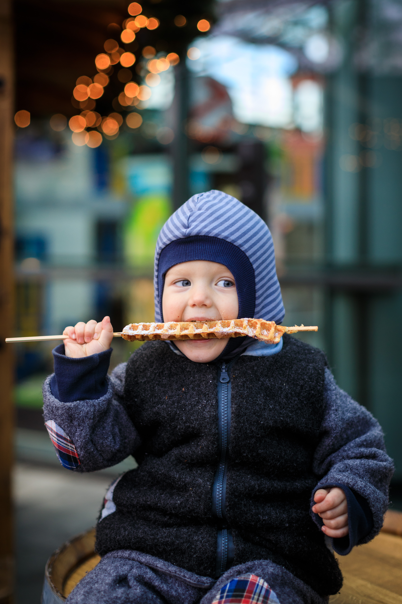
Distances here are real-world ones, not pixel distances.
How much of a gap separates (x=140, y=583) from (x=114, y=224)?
335cm

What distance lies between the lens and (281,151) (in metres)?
3.72

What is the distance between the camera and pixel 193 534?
45.1 inches

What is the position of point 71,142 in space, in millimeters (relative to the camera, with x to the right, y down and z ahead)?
(-1013, -1250, 4338)

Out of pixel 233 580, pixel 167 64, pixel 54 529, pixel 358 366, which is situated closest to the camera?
pixel 233 580

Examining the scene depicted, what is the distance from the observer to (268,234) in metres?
1.26

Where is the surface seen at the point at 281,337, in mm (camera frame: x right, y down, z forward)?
(190, 83, 1306)

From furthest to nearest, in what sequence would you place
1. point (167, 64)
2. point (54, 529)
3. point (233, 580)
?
point (54, 529), point (167, 64), point (233, 580)

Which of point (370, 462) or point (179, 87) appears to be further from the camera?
point (179, 87)

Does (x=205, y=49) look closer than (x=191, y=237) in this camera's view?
No

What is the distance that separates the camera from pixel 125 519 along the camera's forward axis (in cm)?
121

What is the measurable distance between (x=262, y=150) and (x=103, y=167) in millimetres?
1267

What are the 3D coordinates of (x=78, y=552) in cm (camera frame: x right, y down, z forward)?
(-32, 65, 145)

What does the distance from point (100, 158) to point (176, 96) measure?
795mm

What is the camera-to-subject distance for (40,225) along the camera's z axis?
14.7ft

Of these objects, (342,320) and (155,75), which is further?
(342,320)

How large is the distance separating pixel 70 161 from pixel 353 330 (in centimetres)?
251

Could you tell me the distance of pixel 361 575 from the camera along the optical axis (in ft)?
4.70

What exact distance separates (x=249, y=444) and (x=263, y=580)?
26 centimetres

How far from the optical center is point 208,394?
1.21 m

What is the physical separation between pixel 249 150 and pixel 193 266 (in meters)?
2.74

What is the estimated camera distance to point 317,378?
1245 mm

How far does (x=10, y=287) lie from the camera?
218cm
